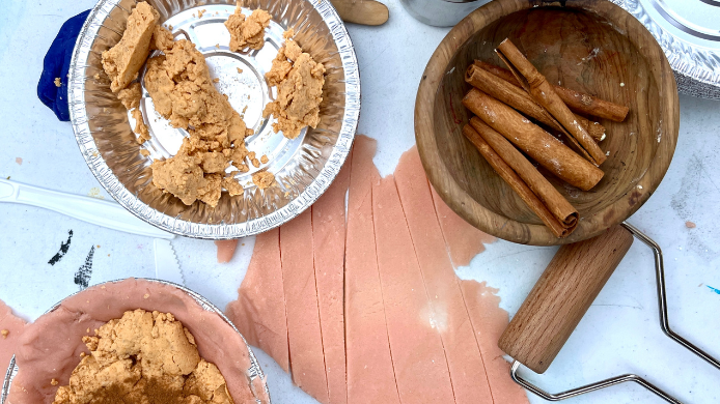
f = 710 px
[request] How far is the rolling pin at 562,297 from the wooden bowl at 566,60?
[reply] Roughly 13.2 cm.
